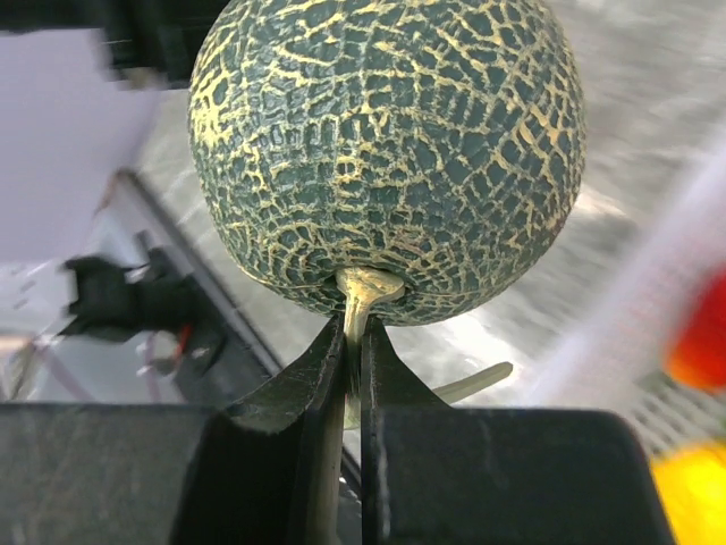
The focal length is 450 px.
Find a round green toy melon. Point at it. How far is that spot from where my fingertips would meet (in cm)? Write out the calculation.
Where the fingertips would meet: pixel (355, 325), depth ≈ 14.9 cm
Round green toy melon: pixel (386, 159), depth ≈ 9.5 cm
Ahead = object depth - fingertip depth = 9.5 - 14.9 = -5.4 cm
Right of the fingertips ≈ 0.8 cm
Down from the fingertips ≈ -4.2 cm
Straight-line distance = √(ahead² + right² + down²) = √((-5.4)² + 0.8² + (-4.2)²) = 6.9 cm
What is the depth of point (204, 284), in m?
0.552
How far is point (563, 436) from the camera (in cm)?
3.2
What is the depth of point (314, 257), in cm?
11.4
